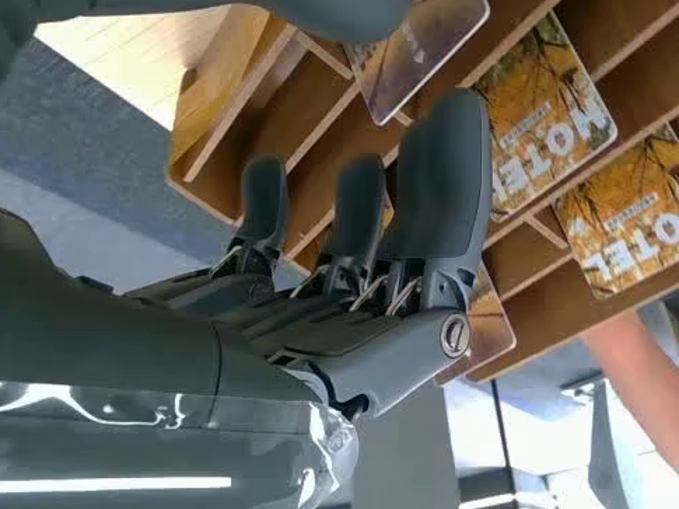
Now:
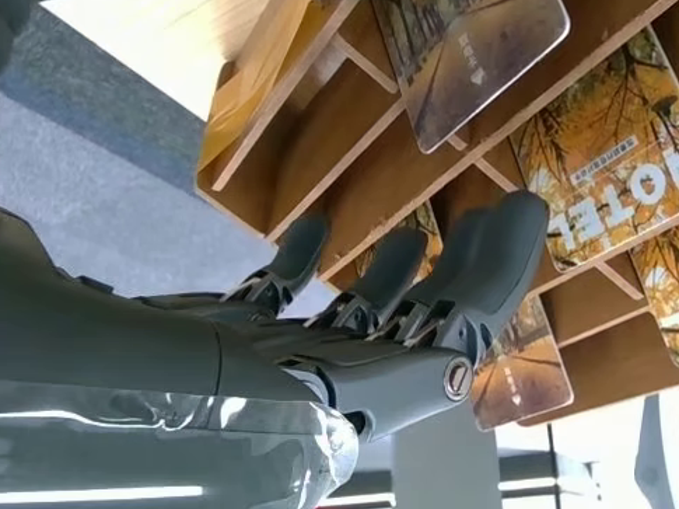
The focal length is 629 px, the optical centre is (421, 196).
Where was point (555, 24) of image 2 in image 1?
[478, 9]
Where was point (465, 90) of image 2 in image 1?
[409, 69]
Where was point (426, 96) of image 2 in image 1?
[377, 77]
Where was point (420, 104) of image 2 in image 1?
[372, 85]
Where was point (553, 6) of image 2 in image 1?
out of view
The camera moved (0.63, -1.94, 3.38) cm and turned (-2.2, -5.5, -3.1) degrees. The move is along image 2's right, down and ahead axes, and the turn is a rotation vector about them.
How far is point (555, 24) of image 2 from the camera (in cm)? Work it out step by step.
Match in image 1: (478, 9)
Lens distortion: small
Without the rotation = (478, 9) rotated by (2.2, 5.5, 3.1) degrees = (552, -15)
Shift in y = -15 − 24 = -39 px
Pixels from centre = -15 − 196 = -211 px
Depth = (focal length × move down − pixels from centre × move ahead) / shift = (629 × (-1.94) − (-211) × 3.38) / (-39) = (-1220.26 − (-713.18)) / (-39) = -507.08 / (-39) = 13.0 cm
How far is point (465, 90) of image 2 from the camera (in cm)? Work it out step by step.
Match in image 1: (409, 69)
Lens distortion: small
Without the rotation = (409, 69) rotated by (2.2, 5.5, 3.1) degrees = (477, 44)
Shift in y = 44 − 90 = -46 px
Pixels from centre = 44 − 196 = -152 px
Depth = (focal length × move down − pixels from centre × move ahead) / shift = (629 × (-1.94) − (-152) × 3.38) / (-46) = (-1220.26 − (-513.76)) / (-46) = -706.5 / (-46) = 15.4 cm
